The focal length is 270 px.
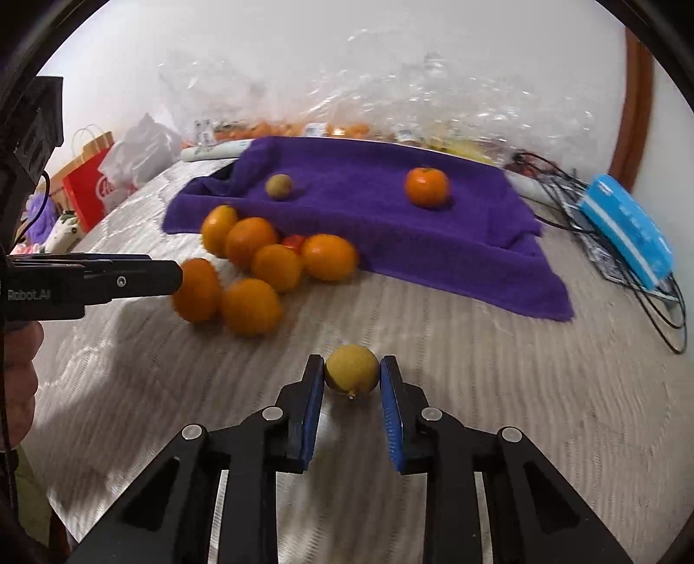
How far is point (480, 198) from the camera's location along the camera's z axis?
271mm

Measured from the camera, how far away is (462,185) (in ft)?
0.955

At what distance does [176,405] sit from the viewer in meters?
0.118

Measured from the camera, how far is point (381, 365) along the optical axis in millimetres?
109

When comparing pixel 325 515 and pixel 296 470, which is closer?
pixel 296 470

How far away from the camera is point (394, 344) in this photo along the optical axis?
0.498 feet

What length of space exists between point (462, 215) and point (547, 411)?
197mm

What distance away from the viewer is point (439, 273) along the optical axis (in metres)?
0.177

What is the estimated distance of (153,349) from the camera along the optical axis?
14.0cm

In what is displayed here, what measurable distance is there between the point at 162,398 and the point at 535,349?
23.7 centimetres

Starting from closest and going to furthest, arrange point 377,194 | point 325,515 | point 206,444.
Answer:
point 206,444, point 325,515, point 377,194

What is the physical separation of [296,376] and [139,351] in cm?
11.7

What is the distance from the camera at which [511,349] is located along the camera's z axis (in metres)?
0.147

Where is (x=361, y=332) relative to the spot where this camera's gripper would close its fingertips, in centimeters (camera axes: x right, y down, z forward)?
(0.4, -1.4, 2.8)

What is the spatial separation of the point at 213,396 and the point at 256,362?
0.032m

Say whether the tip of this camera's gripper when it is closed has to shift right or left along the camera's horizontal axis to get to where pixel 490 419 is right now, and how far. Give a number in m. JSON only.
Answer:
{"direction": "right", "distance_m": 0.072}

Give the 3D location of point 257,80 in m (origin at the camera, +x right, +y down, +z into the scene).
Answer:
(-0.174, -0.394, 0.351)

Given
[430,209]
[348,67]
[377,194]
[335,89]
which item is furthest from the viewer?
[335,89]

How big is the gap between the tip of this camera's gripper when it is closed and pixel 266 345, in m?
0.056

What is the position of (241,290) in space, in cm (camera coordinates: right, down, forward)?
(-6.4, -0.3, 14.6)

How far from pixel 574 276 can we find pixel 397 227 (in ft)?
0.639

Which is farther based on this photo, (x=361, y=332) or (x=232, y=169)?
(x=232, y=169)

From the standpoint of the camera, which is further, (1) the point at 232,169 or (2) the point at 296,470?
(1) the point at 232,169

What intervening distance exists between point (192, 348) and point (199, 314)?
2.3 centimetres

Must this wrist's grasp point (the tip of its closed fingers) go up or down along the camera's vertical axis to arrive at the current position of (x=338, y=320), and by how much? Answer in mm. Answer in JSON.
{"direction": "up", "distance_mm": 21}

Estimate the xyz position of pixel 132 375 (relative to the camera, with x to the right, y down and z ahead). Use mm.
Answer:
(-145, 53, 126)

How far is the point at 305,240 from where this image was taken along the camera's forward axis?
19.0cm
